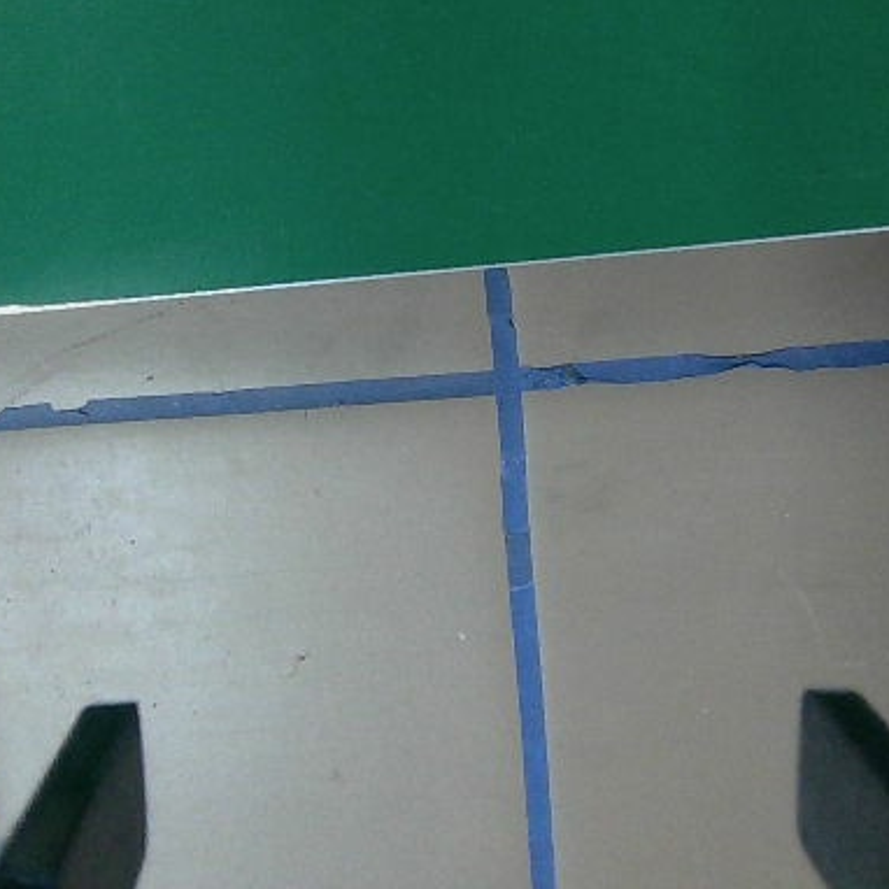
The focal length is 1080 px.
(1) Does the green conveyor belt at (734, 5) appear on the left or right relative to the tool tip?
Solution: right
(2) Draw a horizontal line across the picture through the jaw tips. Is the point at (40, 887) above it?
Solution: no
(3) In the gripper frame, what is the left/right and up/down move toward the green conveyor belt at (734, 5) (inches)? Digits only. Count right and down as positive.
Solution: [4.0, -5.5]
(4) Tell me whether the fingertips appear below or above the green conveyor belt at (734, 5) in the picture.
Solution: below
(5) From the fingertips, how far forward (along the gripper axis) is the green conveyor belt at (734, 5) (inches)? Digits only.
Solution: 8.2
